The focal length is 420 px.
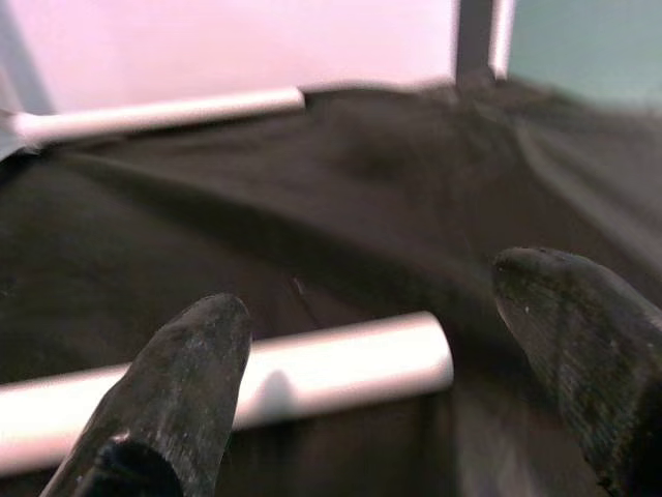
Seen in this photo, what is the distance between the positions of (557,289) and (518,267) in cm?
1.5

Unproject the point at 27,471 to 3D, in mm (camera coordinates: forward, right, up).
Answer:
(151, -110, -83)

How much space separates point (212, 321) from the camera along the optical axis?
0.083 m

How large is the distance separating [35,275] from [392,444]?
0.236 m

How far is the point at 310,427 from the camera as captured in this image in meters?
0.170

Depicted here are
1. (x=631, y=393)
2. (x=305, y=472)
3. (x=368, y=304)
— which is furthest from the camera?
(x=368, y=304)

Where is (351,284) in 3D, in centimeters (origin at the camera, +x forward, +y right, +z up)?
(24.6, 1.1, -2.5)

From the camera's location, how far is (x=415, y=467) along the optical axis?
6.12 inches

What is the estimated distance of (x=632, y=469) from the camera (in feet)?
0.201

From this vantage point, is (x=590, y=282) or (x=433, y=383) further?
(x=433, y=383)

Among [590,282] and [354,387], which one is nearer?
[590,282]

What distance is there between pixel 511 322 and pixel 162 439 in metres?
0.075

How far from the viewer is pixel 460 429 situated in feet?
0.550

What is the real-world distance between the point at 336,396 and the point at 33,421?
0.374ft

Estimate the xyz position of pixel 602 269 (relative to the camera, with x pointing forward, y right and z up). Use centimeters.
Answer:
(7.6, 4.9, -0.5)

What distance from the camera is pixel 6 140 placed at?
0.523m

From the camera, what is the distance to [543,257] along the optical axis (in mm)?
87

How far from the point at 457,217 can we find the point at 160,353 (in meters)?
0.275

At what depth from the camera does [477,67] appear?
765 mm

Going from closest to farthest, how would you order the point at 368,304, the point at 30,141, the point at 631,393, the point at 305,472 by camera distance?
the point at 631,393, the point at 305,472, the point at 368,304, the point at 30,141

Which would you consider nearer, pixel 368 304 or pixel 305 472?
pixel 305 472

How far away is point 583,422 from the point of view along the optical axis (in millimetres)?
70

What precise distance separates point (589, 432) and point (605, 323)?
0.019 metres
